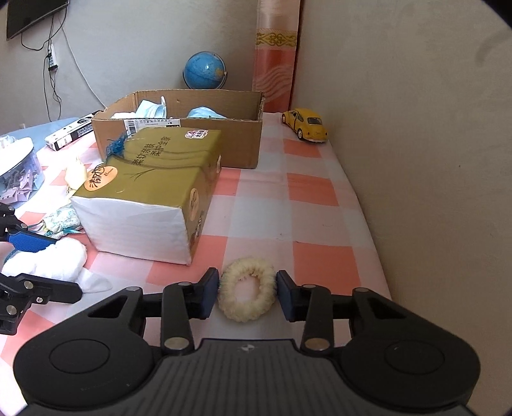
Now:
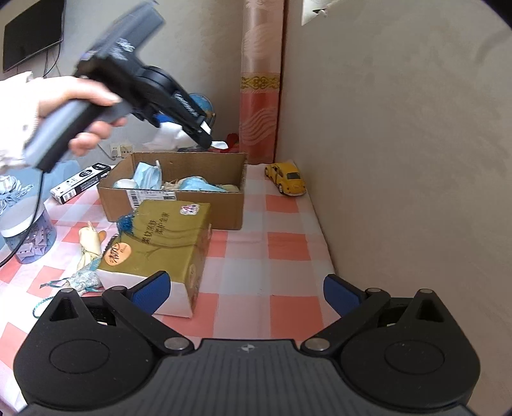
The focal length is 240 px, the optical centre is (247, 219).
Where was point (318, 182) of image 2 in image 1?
[343, 127]
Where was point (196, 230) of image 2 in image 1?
[203, 152]
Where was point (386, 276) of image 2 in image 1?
[442, 218]
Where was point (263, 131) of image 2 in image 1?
[277, 89]
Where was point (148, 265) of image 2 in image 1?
[135, 187]
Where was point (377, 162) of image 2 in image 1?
[423, 88]
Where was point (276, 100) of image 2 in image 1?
[292, 58]
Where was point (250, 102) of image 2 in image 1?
[265, 58]
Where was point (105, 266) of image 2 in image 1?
[83, 191]
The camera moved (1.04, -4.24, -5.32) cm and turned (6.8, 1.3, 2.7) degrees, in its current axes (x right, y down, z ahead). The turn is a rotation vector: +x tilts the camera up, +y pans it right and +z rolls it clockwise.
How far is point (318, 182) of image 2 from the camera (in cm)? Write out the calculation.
Same point in image 1: (343, 127)
Lens distortion: too large to triangulate
Depth ≈ 39.2 cm
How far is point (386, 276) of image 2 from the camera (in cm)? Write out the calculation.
Same point in image 1: (442, 218)
Lens distortion: too large to triangulate
Depth ≈ 18.0 cm
